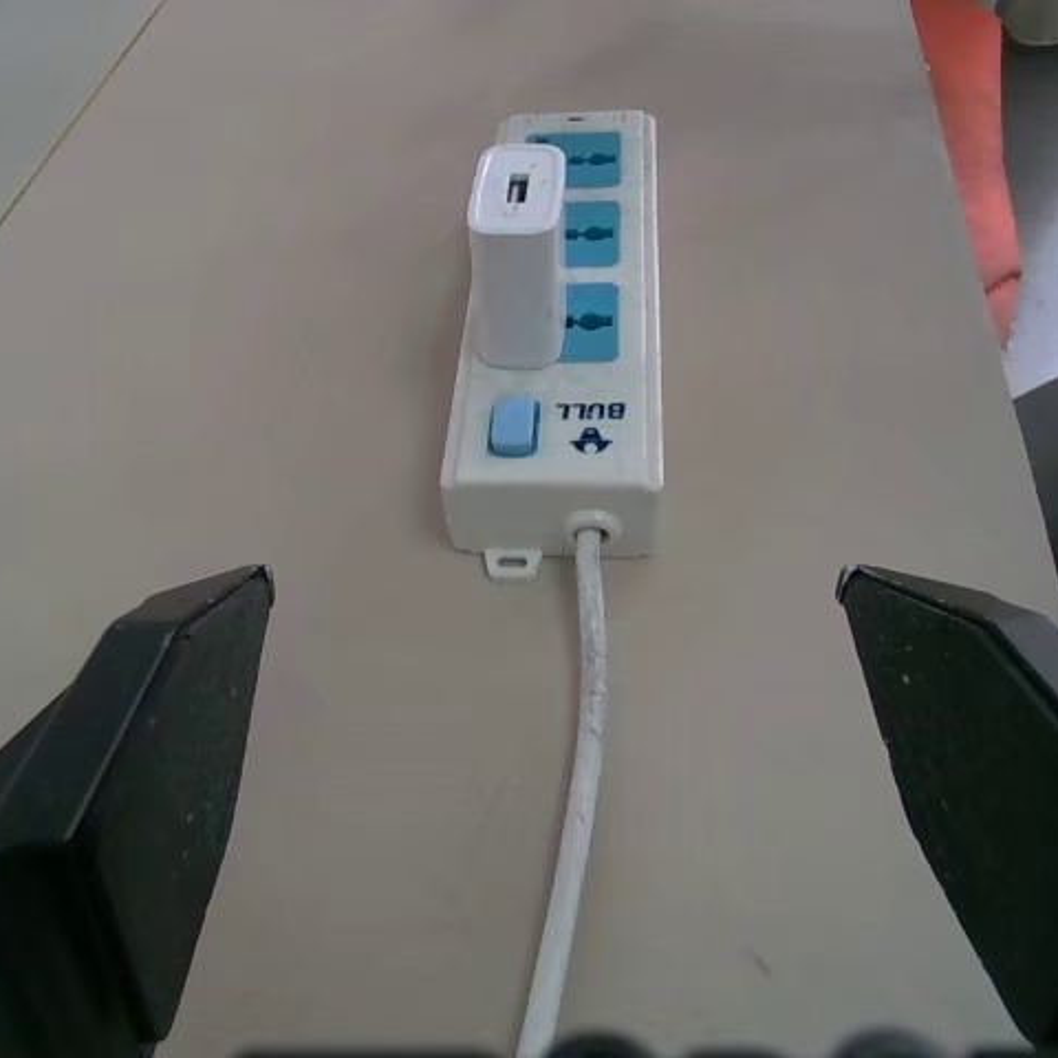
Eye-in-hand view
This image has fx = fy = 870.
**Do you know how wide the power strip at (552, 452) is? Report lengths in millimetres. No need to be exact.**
56

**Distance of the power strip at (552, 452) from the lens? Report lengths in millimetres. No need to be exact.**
227

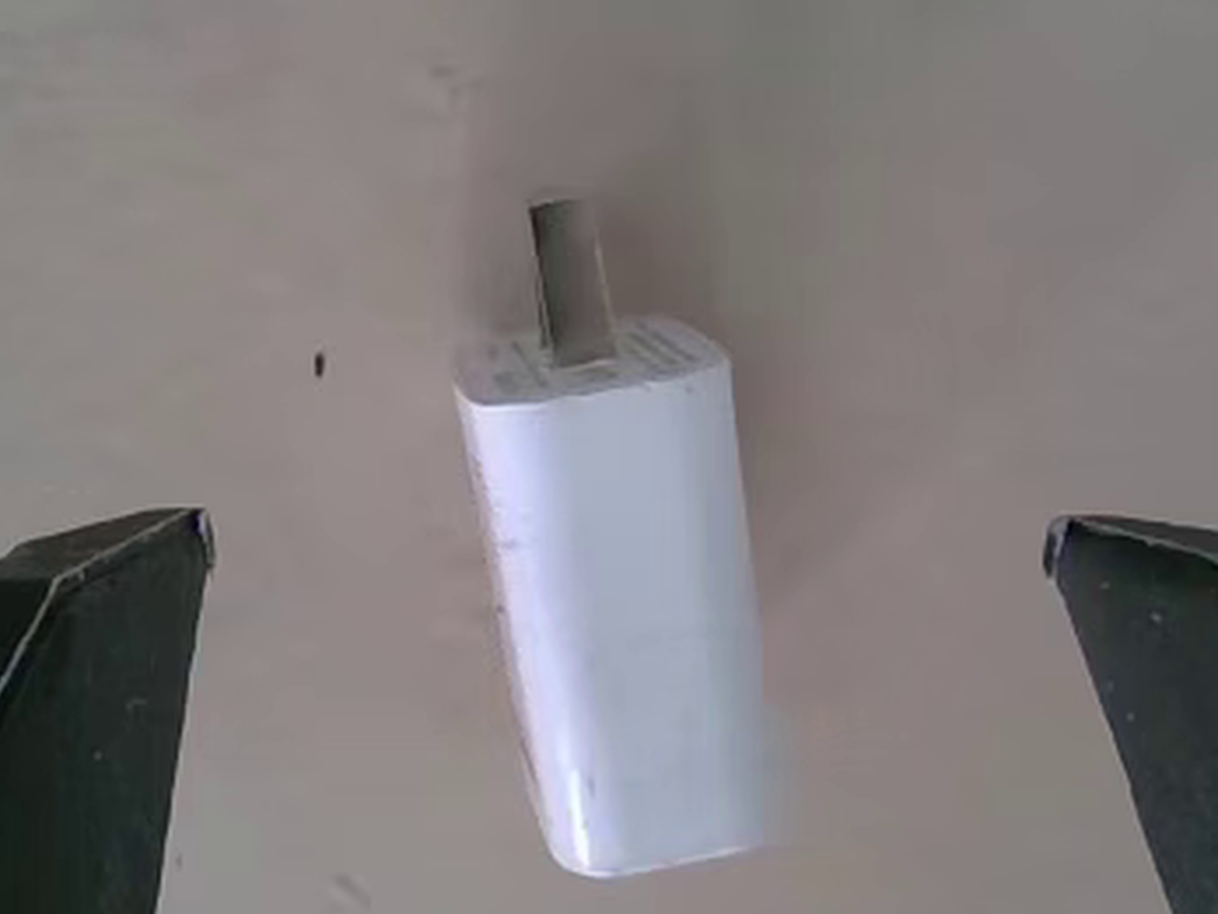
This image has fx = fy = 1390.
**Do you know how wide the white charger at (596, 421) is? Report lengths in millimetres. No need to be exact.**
23

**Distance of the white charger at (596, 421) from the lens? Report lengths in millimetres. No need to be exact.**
117

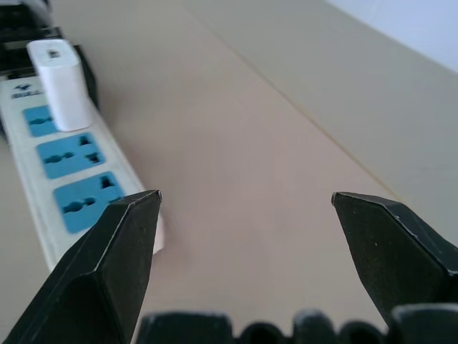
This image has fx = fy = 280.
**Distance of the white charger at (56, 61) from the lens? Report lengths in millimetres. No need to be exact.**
182

